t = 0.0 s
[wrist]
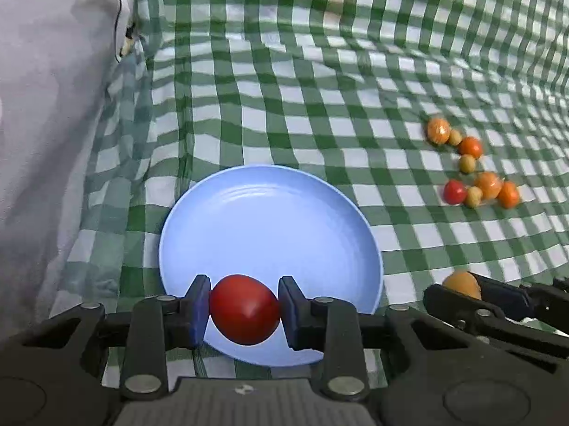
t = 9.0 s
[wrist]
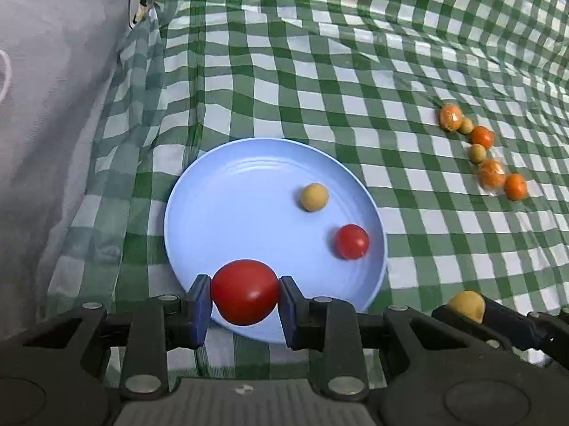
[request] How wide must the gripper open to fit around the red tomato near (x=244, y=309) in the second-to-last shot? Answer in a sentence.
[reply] The width across the red tomato near (x=244, y=309) in the second-to-last shot works out to 3.0 cm.
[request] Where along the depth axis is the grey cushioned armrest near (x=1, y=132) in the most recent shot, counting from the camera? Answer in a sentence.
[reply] Measured from the camera, the grey cushioned armrest near (x=1, y=132) in the most recent shot is 19.1 cm away.
